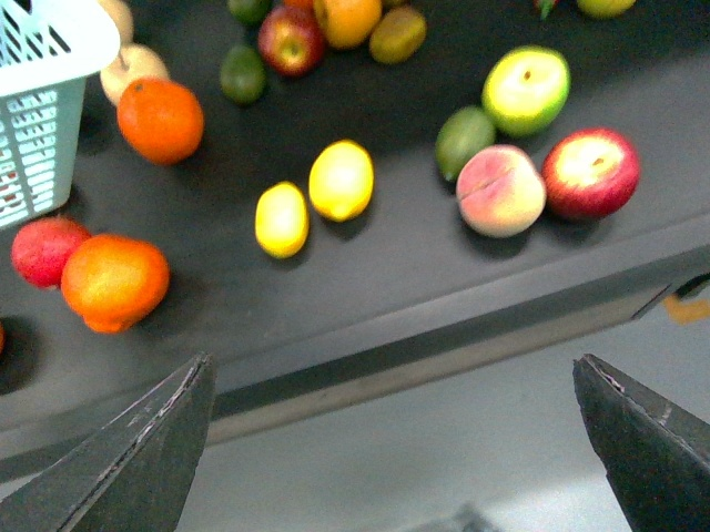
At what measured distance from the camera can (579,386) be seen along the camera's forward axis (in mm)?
99

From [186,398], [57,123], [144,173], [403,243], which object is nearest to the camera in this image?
[186,398]

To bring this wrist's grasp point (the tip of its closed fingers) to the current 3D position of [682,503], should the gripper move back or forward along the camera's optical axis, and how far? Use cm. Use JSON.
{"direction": "back", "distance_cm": 3.0}

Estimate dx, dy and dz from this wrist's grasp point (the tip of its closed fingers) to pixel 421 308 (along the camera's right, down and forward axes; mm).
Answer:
(48, 9, 272)

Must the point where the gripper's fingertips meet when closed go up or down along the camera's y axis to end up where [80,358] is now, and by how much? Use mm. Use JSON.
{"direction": "down", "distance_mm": 66}

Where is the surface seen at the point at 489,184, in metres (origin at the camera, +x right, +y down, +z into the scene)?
(0.119, -0.077, 0.389)

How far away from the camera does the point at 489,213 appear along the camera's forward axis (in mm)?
391

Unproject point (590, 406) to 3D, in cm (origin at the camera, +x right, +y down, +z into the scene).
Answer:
(5.0, 2.9, 9.4)

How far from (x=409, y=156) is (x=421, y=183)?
0.037m

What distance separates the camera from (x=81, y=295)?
0.389 metres

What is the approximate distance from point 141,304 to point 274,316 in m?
0.124

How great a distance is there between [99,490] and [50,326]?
1.612ft

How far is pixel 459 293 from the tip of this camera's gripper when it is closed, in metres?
0.287

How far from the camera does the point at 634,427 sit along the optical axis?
80 mm

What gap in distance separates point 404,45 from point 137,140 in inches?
12.38

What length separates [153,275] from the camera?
0.423 metres

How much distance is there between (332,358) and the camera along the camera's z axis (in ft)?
1.229

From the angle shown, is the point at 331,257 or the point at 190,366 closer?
the point at 190,366

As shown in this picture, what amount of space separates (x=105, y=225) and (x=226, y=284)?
0.174 meters

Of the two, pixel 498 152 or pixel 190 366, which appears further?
pixel 498 152

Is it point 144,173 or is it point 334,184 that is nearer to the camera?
point 334,184

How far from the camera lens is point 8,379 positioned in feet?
1.488

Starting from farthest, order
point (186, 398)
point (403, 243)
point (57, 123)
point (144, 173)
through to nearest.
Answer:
point (144, 173) → point (403, 243) → point (57, 123) → point (186, 398)

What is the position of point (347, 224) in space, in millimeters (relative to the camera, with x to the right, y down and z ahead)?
(-8, -49, 457)

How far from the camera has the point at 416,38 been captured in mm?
507

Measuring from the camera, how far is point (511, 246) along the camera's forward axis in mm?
416

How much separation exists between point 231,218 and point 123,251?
0.375 ft
